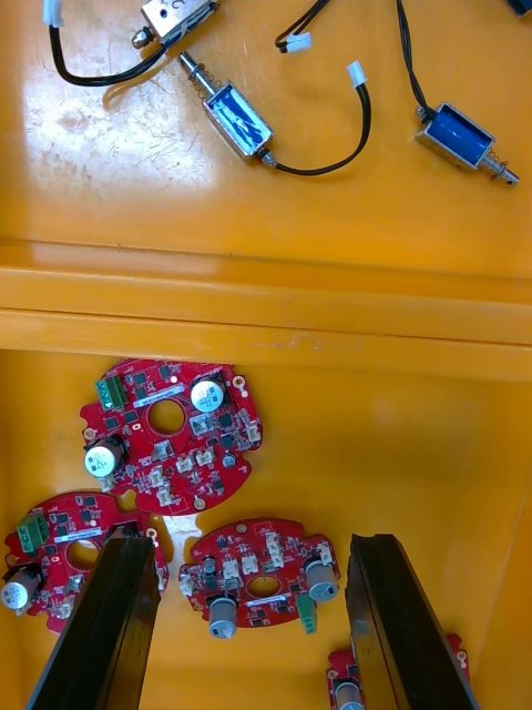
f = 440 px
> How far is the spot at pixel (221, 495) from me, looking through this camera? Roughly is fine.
9 inches.
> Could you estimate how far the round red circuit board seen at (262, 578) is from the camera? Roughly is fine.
Estimated at 10 inches.
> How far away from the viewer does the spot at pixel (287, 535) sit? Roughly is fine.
10 inches or so.
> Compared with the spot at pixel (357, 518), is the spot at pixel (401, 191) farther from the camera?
No.
